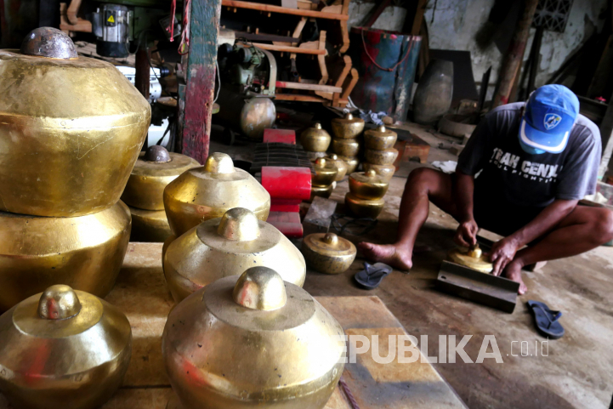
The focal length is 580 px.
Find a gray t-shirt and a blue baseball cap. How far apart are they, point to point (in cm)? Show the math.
Gray t-shirt: at (528, 167), depth ≈ 205.9 cm
Blue baseball cap: at (549, 118), depth ≈ 194.4 cm
Gap in the image plane ≈ 14.9 cm
Depth gap = 205.9 - 194.4 = 11.5 cm
Straight-line distance = √(gap in the image plane² + depth gap²) = √(14.9² + 11.5²) = 18.8 cm
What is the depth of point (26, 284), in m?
1.091
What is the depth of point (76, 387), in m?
0.962
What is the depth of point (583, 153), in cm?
197.6
